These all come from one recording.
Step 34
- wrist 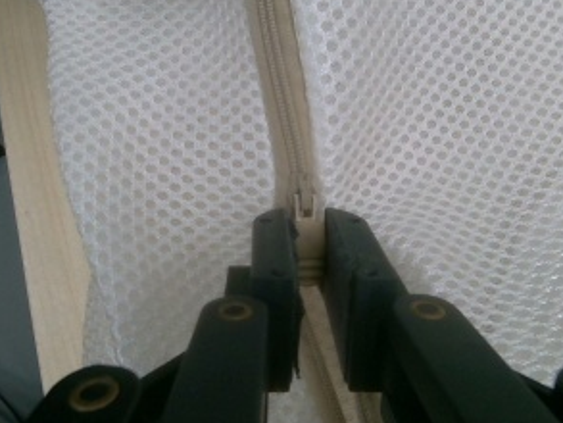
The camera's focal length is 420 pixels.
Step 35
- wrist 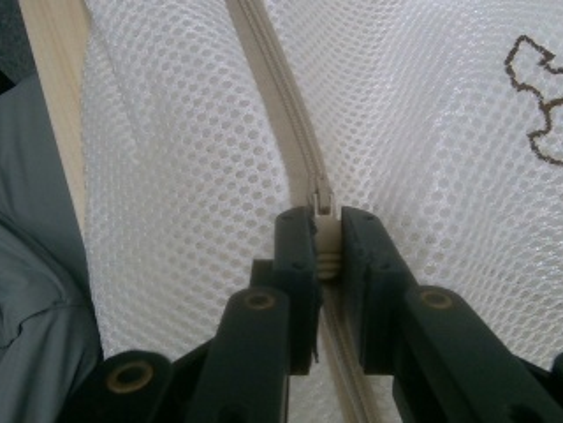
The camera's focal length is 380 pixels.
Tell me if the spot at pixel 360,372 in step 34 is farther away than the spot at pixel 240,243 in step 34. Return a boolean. False
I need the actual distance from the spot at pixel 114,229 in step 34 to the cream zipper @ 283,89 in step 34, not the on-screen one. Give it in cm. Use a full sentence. In the real scene, the spot at pixel 114,229 in step 34 and the cream zipper @ 283,89 in step 34 are separated by 5.2 cm, point to point.
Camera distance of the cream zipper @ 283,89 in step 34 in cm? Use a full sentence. The range from the camera to the cream zipper @ 283,89 in step 34 is 9.9 cm.
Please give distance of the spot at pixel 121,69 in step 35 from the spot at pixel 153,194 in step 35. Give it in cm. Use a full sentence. The 3D distance between the spot at pixel 121,69 in step 35 and the spot at pixel 153,194 in step 35 comes to 3.6 cm.
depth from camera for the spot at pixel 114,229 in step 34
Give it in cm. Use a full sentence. The estimated depth of the spot at pixel 114,229 in step 34 from the camera is 9.6 cm.
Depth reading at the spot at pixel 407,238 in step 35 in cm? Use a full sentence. The camera sees the spot at pixel 407,238 in step 35 at a depth of 10.8 cm.
